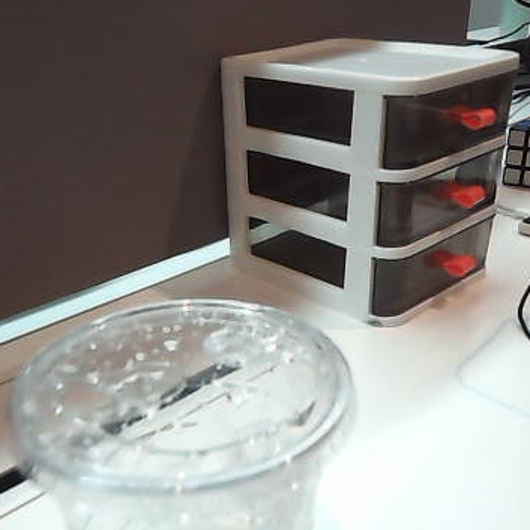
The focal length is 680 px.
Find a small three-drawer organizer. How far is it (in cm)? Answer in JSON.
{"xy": [364, 144], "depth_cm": 41.2}
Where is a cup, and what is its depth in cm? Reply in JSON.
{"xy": [180, 425], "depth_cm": 17.1}
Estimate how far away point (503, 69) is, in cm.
43.4
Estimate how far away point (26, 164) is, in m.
0.42
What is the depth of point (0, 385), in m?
0.41
